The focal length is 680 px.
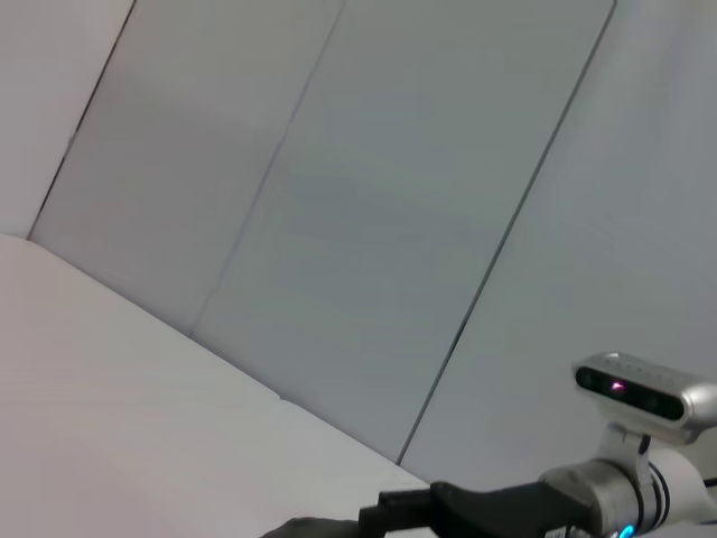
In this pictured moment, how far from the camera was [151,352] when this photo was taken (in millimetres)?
838

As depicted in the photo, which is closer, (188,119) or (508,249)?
(508,249)

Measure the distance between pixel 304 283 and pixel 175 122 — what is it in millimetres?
336

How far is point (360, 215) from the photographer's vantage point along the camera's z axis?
902 mm

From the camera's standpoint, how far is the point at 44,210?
3.687 ft

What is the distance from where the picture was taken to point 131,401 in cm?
64.7

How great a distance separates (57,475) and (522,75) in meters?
0.67

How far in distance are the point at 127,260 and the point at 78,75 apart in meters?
0.30

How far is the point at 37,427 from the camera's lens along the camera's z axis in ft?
1.68

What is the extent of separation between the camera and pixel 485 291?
32.47 inches

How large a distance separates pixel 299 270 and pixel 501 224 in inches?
10.93

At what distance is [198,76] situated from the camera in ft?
3.38

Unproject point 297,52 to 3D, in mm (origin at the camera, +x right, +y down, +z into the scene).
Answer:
(-75, -311, 965)

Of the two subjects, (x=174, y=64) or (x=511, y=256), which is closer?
(x=511, y=256)

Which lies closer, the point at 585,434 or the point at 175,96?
the point at 585,434

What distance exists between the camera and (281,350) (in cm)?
93.0

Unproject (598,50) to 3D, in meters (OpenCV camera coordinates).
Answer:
(0.287, -0.258, 0.799)

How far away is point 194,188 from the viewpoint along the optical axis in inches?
39.95

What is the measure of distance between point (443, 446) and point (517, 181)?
1.093 ft

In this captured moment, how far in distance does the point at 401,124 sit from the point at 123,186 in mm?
458

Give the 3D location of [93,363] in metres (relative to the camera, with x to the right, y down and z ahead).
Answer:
(-0.264, 0.093, 0.705)
